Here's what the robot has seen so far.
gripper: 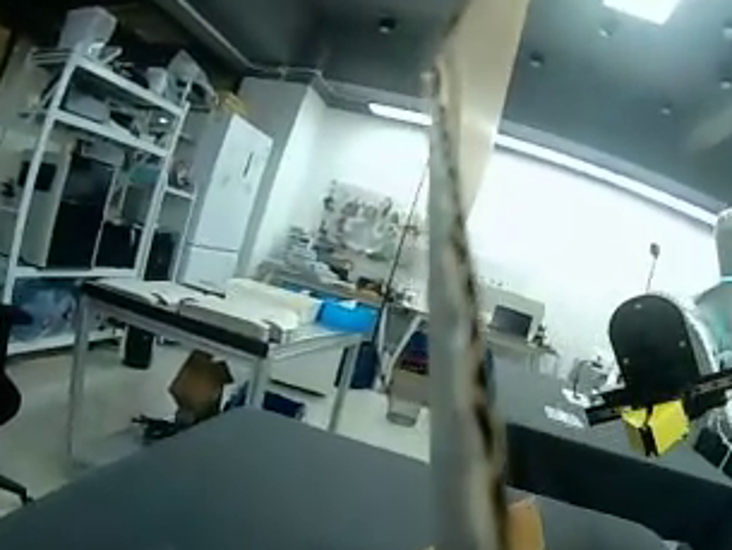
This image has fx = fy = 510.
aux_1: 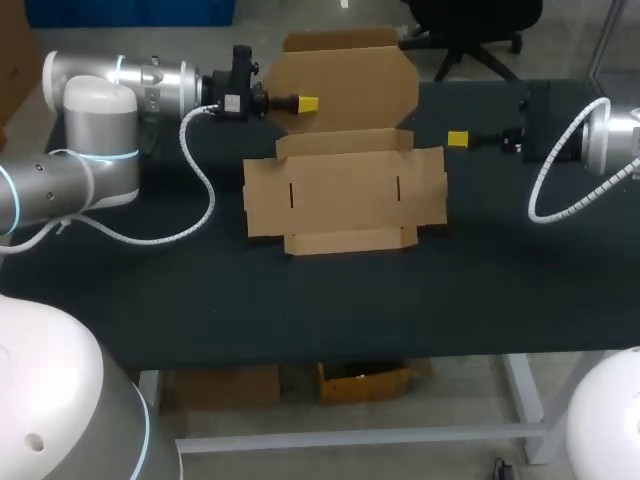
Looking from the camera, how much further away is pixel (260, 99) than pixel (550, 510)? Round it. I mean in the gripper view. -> 4.1 metres.
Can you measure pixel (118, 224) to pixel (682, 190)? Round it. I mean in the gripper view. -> 4.5 metres.
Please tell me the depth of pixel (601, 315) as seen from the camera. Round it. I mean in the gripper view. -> 4.4 metres.
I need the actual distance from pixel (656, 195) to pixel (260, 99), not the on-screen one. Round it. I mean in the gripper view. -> 3.8 metres.
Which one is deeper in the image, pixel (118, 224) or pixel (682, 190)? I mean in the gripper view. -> Pixel (682, 190).
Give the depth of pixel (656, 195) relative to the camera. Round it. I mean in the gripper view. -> 4.1 metres.
